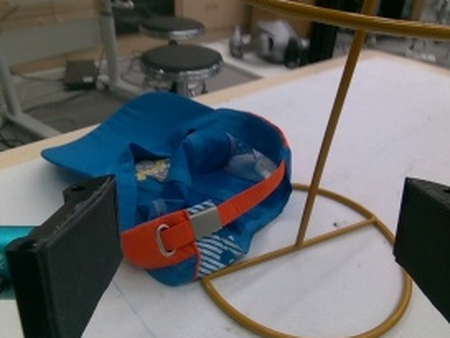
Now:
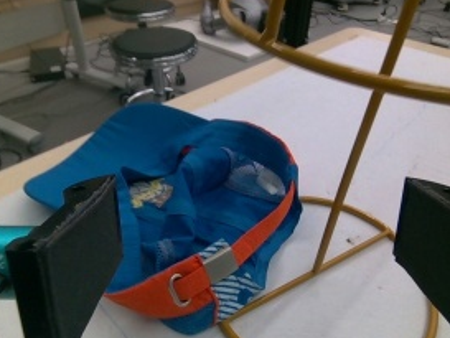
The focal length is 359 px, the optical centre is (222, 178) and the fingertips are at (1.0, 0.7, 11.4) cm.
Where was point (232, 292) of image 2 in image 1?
[215, 251]
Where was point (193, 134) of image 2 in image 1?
[199, 120]
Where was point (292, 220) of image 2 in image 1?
[281, 200]
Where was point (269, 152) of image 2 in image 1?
[268, 140]
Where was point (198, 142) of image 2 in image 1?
[202, 127]
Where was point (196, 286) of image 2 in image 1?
[181, 238]
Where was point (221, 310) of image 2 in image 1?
[203, 265]
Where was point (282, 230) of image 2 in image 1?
[272, 208]
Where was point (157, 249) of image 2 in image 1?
[151, 206]
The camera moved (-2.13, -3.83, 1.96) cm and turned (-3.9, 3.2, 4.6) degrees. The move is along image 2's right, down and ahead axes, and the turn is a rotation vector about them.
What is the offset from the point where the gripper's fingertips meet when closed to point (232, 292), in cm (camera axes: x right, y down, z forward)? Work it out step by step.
Match in image 1: (215, 251)
Lens distortion: small
Corrected for the turn = (215, 251) rotated by (3.9, -3.2, -4.6) degrees = (200, 227)
Shift in y = 227 - 292 = -65 px
Pixels from centre = 227 - 178 = 49 px
Depth = (focal length × move down - pixels from centre × move ahead) / shift = (359 × (-3.83) - 49 × 1.96) / (-65) = (-1374.97 - 96.04) / (-65) = -1471.01 / (-65) = 22.6 cm
Right of the camera = (x - centre x) × depth / focal length = (232 - 222) × 22.6 / 359 = 0.6 cm
Down from the camera = (y - centre y) × depth / focal length = (292 - 178) × 22.6 / 359 = 7.2 cm
From the fingertips = (right, down, depth) - fingertips = (0.6, 7.2, 22.6) - (1.0, 0.7, 11.4) = (-0.4, 6.5, 11.2) cm
Is that point where the fingertips would close? no
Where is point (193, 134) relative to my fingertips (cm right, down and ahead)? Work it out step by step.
Match in image 1: (199, 120)
Lens distortion: small
Corrected for the turn = (199, 120) rotated by (3.9, -3.2, -4.6) degrees = (173, 97)
Shift in y = 97 - 134 = -37 px
Pixels from centre = 97 - 178 = -81 px
Depth = (focal length × move down - pixels from centre × move ahead) / shift = (359 × (-3.83) - (-81) × 1.96) / (-37) = (-1374.97 - (-158.76)) / (-37) = -1216.21 / (-37) = 32.9 cm
Right of the camera = (x - centre x) × depth / focal length = (193 - 222) × 32.9 / 359 = -2.7 cm
Down from the camera = (y - centre y) × depth / focal length = (134 - 178) × 32.9 / 359 = -4.0 cm
From the fingertips = (right, down, depth) - fingertips = (-2.7, -4.0, 32.9) - (1.0, 0.7, 11.4) = (-3.7, -4.7, 21.5) cm
Is that point where the fingertips would close? no
